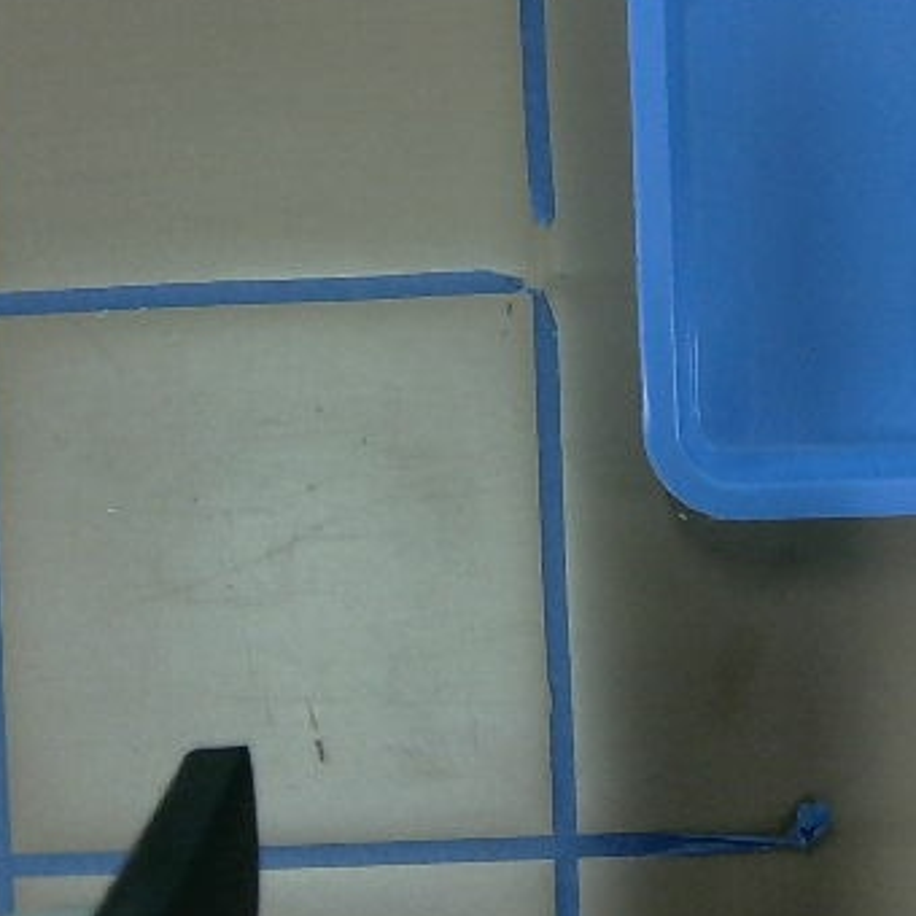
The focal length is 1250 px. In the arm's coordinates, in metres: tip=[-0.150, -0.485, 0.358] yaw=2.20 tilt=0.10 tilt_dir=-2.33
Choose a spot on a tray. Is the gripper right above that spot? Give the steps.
Tray: pixel (890, 33)
Where the gripper would land: (592, 436)
Offset right in the image ≈ 0.125 m
Offset up in the image ≈ 0.168 m
Image right, in the arm's axes = (cos(yaw), sin(yaw)) = (cos(2.20), sin(2.20)) = (-0.589, 0.808)
Image up, in the arm's axes = (-sin(yaw), cos(yaw)) = (-0.808, -0.589)
Move = offset right * image right + offset up * image up = 0.125 * (-0.589, 0.808) + 0.168 * (-0.808, -0.589) = (-0.209, 0.002) m
Target = tip + move = (-0.150, -0.485) + (-0.209, 0.002) = (-0.359, -0.483) m
Distance to move = sqrt((-0.209)^2 + 0.002^2) = 0.209 m
Lined up (within 0.02 m)? 0.209 >= 0.02, so no
